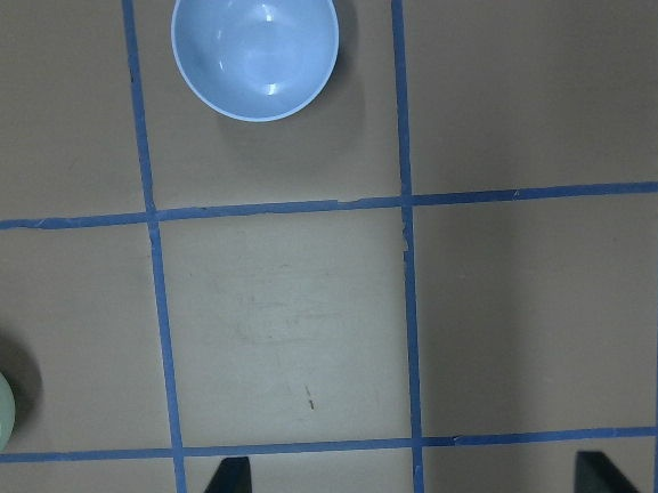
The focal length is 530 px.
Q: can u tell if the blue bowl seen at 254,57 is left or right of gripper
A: left
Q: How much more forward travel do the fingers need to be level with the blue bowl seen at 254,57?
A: 335 mm
